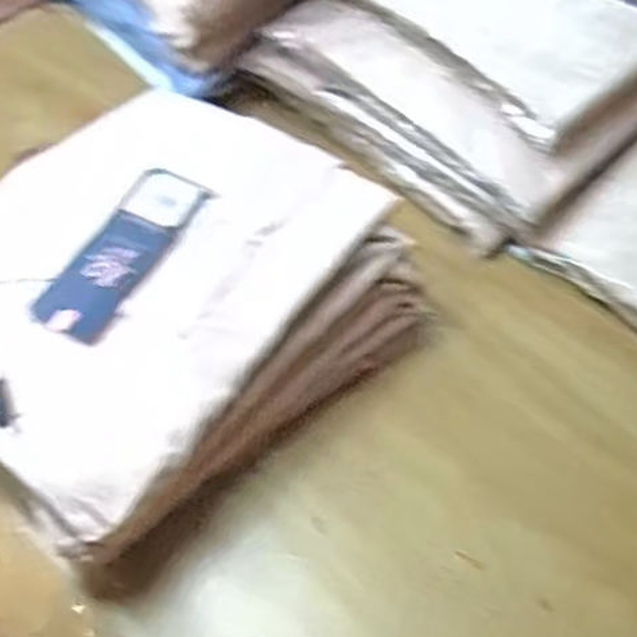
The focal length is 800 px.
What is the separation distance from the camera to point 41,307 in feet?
1.555

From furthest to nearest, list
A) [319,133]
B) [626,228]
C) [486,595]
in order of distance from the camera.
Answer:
[319,133]
[626,228]
[486,595]

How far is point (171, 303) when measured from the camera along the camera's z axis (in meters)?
0.468

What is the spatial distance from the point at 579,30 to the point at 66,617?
51.7 cm

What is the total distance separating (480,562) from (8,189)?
0.366 m

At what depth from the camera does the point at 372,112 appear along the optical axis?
0.607 metres

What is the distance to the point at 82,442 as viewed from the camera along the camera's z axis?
16.95 inches

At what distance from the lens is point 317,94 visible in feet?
2.057

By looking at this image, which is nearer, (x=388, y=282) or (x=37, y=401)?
(x=37, y=401)

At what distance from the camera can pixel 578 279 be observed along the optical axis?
0.551 meters

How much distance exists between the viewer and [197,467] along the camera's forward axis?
17.75 inches

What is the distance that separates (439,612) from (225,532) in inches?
5.18

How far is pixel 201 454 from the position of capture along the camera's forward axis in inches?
17.56

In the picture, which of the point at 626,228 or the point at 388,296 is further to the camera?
the point at 626,228

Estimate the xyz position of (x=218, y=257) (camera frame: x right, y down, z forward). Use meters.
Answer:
(-0.056, -0.033, 0.480)

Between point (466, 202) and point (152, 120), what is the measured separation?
0.716 feet

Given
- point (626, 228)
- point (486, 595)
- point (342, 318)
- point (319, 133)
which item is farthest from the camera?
point (319, 133)

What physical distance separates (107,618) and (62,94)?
0.460 m

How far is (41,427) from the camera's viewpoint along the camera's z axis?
44.1cm

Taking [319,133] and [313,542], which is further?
[319,133]

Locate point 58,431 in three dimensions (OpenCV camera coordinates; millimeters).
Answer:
(-136, 61, 437)

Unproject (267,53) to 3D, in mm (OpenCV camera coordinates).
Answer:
(-36, -197, 643)

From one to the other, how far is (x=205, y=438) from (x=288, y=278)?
103 mm
